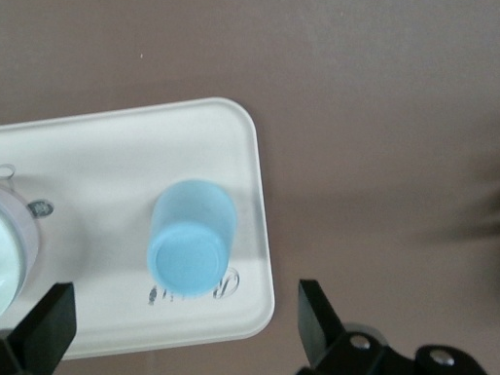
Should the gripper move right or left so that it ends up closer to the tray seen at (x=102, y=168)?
left
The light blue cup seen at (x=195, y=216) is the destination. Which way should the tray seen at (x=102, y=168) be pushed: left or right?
right
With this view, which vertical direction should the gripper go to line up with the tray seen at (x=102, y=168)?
up
